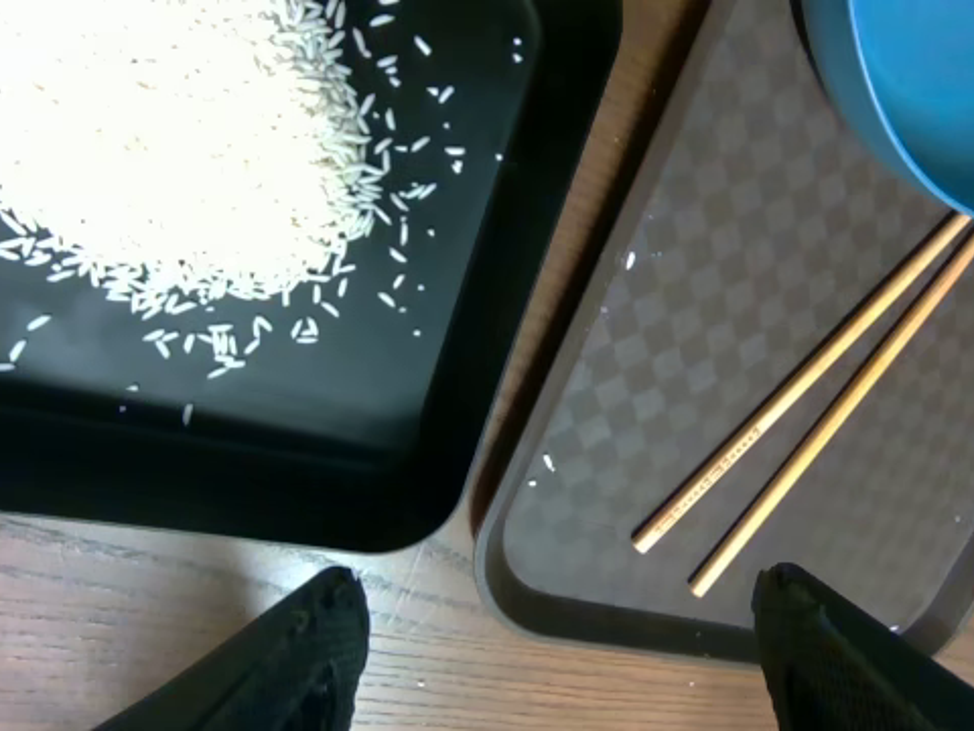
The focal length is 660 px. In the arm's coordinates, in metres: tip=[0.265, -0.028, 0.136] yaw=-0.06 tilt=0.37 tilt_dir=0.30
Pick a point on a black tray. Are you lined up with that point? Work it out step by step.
Black tray: pixel (317, 457)
Going straight down, the gripper lands at: (404, 334)
Offset right in the image ≈ -0.033 m
Offset up in the image ≈ -0.042 m
Image right, in the arm's axes = (cos(yaw), sin(yaw)) = (cos(-0.06), sin(-0.06)) = (0.998, -0.060)
Image up, in the arm's axes = (-sin(yaw), cos(yaw)) = (0.060, 0.998)
Move = offset right × image right + offset up × image up = -0.033 × (0.998, -0.060) + (-0.042) × (0.060, 0.998) = (-0.035, -0.040) m
Goal = tip + move = (0.265, -0.028) + (-0.035, -0.040) = (0.230, -0.068) m
Length of the move = √((-0.035)² + (-0.040)²) = 0.053 m
Lined up (within 0.02 m)? 0.053 ≥ 0.02, so no
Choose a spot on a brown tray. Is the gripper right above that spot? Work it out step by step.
Brown tray: pixel (768, 222)
Going straight down, the gripper lands at: (404, 334)
Offset right in the image ≈ 0.142 m
Offset up in the image ≈ 0.035 m
Image right, in the arm's axes = (cos(yaw), sin(yaw)) = (cos(-0.06), sin(-0.06)) = (0.998, -0.060)
Image up, in the arm's axes = (-sin(yaw), cos(yaw)) = (0.060, 0.998)
Move = offset right × image right + offset up × image up = 0.142 × (0.998, -0.060) + 0.035 × (0.060, 0.998) = (0.144, 0.026) m
Goal = tip + move = (0.265, -0.028) + (0.144, 0.026) = (0.409, -0.002) m
Length of the move = √(0.144² + 0.026²) = 0.146 m
Lined up (within 0.02 m)? 0.146 ≥ 0.02, so no
